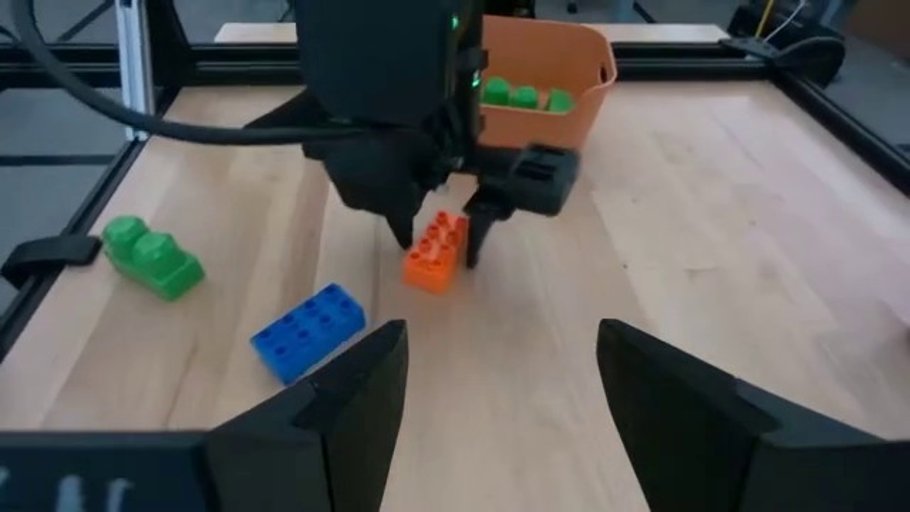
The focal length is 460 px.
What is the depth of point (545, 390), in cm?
28.3
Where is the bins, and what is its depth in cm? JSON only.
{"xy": [553, 64], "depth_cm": 51.0}
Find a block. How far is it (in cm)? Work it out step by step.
Pixel: (437, 253)
Edges: (419, 287), (456, 213)
Size in pixels = sqrt((456 - 419)^2 + (287 - 213)^2) = 83 px
Real size ≈ 6.3 cm
Depth = focal length * real size / size in pixels = 460 * 6.3 / 83 = 34.9 cm
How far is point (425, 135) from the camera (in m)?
0.25
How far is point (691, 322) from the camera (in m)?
0.32
